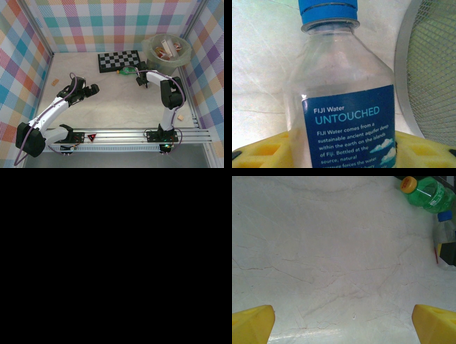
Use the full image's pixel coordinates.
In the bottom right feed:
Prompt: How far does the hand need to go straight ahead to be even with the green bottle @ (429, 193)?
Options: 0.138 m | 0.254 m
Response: 0.254 m

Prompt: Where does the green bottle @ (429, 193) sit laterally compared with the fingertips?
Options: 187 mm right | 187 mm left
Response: 187 mm right

